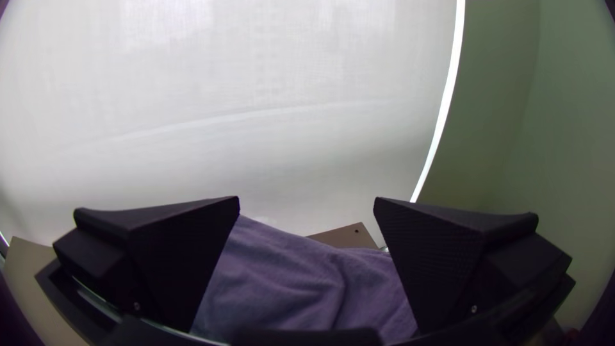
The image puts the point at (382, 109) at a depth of 40.7 centimetres.
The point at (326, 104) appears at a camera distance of 36.0 centimetres.
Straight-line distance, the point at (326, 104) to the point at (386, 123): 15.0 centimetres.
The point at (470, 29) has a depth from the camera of 35.8 centimetres.
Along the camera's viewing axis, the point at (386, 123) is 43.0 centimetres out.
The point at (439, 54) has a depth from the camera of 39.5 centimetres.
